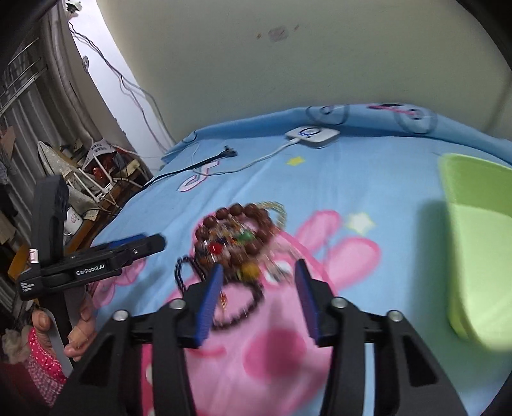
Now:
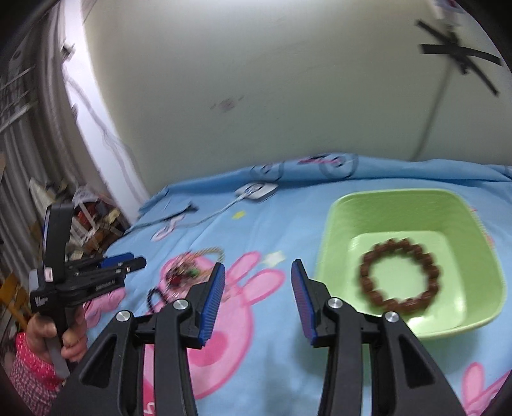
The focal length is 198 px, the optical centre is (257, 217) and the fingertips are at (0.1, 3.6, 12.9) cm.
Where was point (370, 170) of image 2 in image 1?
[450, 132]
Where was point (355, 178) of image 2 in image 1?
[433, 137]
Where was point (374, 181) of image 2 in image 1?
[453, 145]
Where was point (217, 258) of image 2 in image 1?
[275, 215]
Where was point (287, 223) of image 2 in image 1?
[366, 178]
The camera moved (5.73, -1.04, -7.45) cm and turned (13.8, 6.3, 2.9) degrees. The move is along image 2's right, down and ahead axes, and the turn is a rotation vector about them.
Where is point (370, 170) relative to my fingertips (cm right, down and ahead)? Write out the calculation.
Same point in image 1: (450, 132)
Lens distortion: too large to triangulate
Depth ≈ 28.4 cm
Right of the camera ≈ 18.9 cm
Down from the camera ≈ -7.9 cm
Offset = (right, down, depth) − fingertips = (18.9, -7.9, 28.4) − (0.1, 3.6, 12.9) = (18.8, -11.5, 15.5) cm
Between the fingers? no
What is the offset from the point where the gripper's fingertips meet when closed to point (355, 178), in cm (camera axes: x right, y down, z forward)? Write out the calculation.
Same point in image 1: (433, 137)
Lens distortion: too large to triangulate
Depth ≈ 30.7 cm
Right of the camera ≈ 17.0 cm
Down from the camera ≈ -6.8 cm
Offset = (right, down, depth) − fingertips = (17.0, -6.8, 30.7) − (0.1, 3.6, 12.9) = (16.9, -10.4, 17.8) cm
Between the fingers? no
